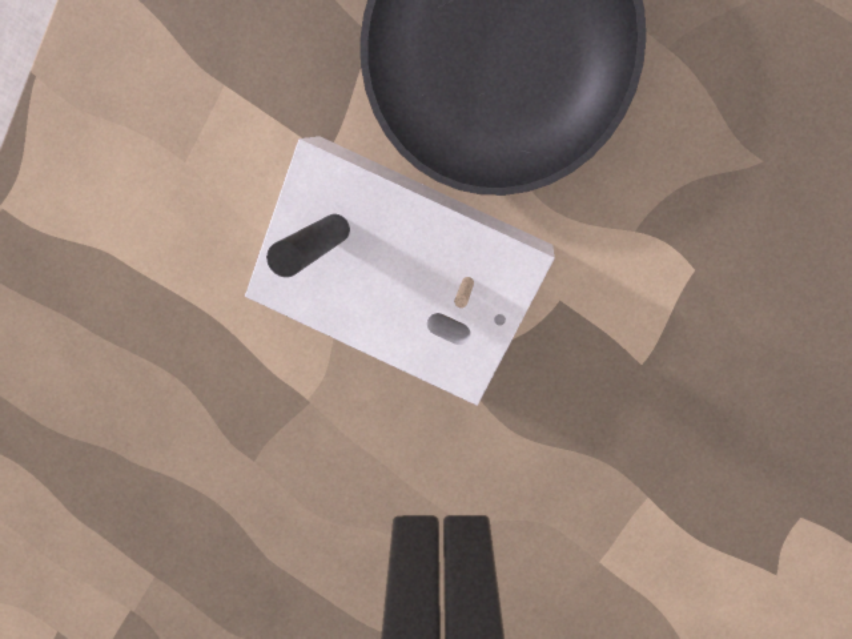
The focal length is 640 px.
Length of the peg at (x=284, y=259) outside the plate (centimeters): 6
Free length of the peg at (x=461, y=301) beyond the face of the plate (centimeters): 3
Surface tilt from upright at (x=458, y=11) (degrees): 90
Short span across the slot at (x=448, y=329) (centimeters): 1
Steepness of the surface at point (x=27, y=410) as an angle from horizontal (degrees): 0
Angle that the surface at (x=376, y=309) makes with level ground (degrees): 0
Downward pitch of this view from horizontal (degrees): 70
